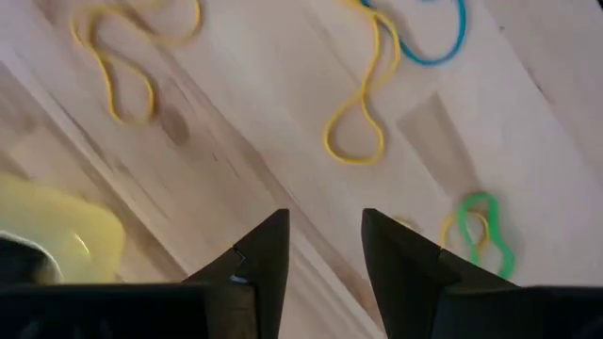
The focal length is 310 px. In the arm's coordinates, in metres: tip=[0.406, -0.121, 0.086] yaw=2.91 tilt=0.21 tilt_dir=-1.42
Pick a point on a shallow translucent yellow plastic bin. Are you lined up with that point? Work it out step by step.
Shallow translucent yellow plastic bin: at (51, 220)
Going straight down, the gripper lands at: (330, 178)
Gap right in the image ≈ -0.201 m
Gap up in the image ≈ -0.031 m
Image right, in the arm's axes = (cos(yaw), sin(yaw)) = (cos(2.91), sin(2.91)) = (-0.973, 0.230)
Image up, in the arm's axes = (-sin(yaw), cos(yaw)) = (-0.230, -0.973)
Move = gap right · image right + gap up · image up = -0.201 · (-0.973, 0.230) + (-0.031) · (-0.230, -0.973) = (0.203, -0.016) m
Target = tip + move = (0.406, -0.121) + (0.203, -0.016) = (0.609, -0.137) m
Length of the move = √(0.203² + (-0.016)²) = 0.204 m
Lined up (within 0.02 m)? 0.204 ≥ 0.02, so no
